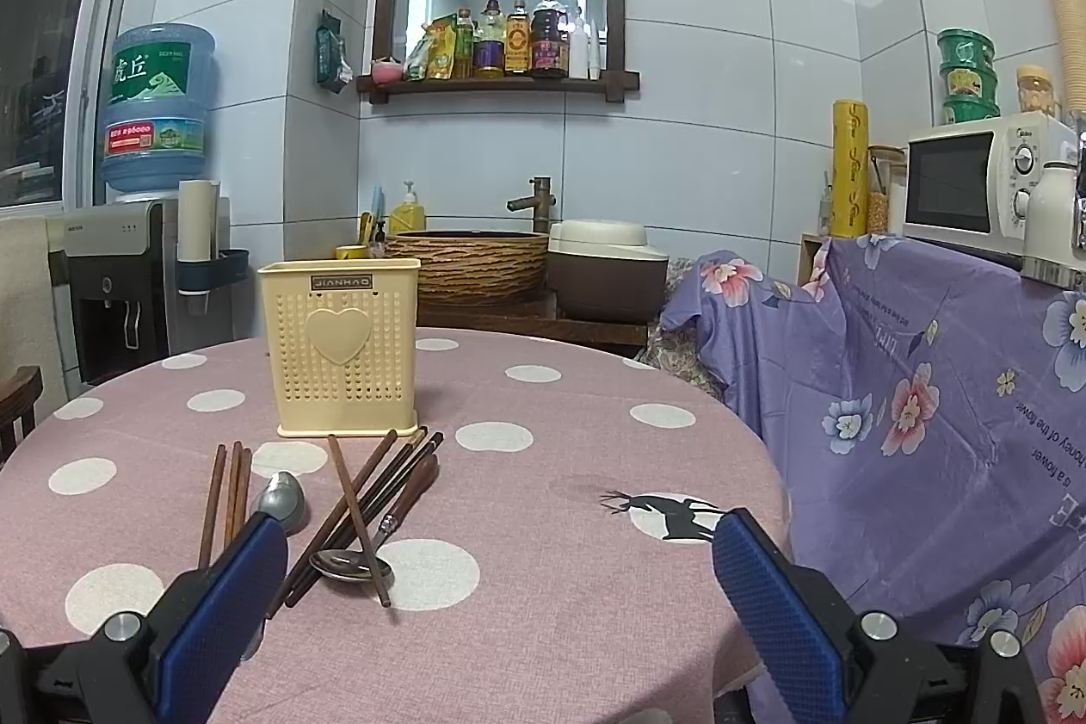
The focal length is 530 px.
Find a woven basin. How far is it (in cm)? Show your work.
Location: (465, 267)
Opposite edges: (468, 232), (468, 303)
Size in pixels = 303 - 232 = 71 px
Real size ≈ 14.6 cm
Distance from the camera = focal length × real size / size in pixels = 530 × 14.6 / 71 = 109.0 cm
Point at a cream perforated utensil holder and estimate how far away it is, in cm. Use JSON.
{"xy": [342, 322], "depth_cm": 44.0}
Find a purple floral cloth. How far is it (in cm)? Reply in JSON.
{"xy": [916, 364], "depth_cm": 68.3}
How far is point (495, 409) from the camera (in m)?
0.551
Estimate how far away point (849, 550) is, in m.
0.683
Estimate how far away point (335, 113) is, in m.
1.256
